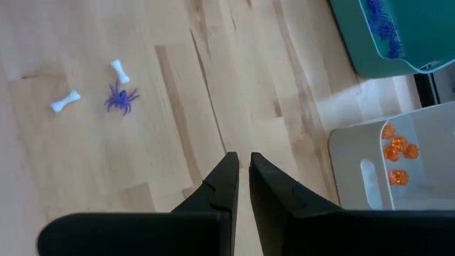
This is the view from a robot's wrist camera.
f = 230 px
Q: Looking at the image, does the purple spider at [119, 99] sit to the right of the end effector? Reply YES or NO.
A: NO.
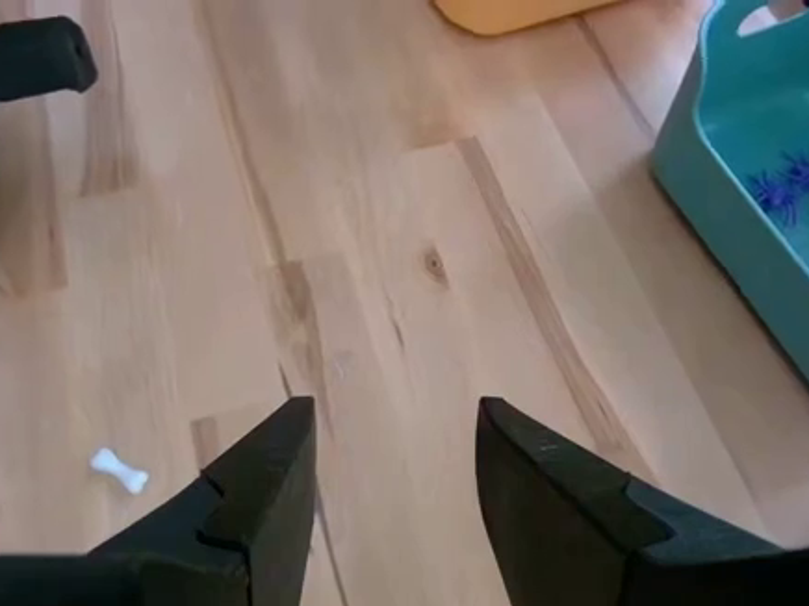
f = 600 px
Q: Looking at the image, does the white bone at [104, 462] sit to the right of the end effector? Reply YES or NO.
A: NO.
